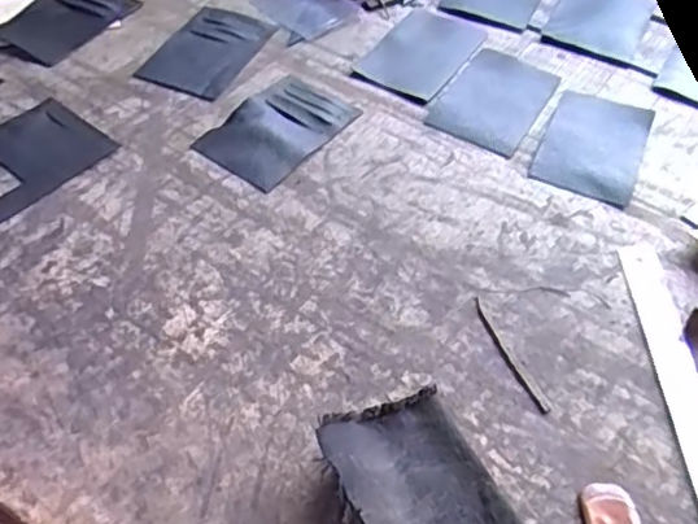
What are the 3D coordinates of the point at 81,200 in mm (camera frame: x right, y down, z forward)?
(-194, -45, 528)

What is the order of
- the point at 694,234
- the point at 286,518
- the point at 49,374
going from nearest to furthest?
1. the point at 286,518
2. the point at 49,374
3. the point at 694,234

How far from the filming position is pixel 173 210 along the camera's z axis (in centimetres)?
53.0

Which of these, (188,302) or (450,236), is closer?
(188,302)

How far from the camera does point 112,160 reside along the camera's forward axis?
559 millimetres

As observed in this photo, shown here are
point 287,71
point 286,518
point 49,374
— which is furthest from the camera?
point 287,71

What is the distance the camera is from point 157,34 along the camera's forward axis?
0.685 metres

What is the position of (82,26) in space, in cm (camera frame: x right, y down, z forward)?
(-24.8, -21.9, 67.8)

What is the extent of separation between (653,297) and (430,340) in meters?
0.166

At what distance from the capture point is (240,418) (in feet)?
1.383

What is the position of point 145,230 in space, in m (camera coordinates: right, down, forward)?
(-0.144, -0.022, 0.515)

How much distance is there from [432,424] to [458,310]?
0.093 m

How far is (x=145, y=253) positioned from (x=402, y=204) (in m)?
0.191

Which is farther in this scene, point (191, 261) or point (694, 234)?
point (694, 234)

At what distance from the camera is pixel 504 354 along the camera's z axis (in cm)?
46.5

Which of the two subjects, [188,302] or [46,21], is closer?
[188,302]

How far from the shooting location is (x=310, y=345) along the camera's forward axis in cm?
46.0

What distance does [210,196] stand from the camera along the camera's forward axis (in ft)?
1.783

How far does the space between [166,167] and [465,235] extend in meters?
0.234

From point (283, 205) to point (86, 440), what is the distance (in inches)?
8.62

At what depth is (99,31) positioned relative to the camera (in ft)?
2.219

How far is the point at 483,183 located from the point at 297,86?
18.9cm

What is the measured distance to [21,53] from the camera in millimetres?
651
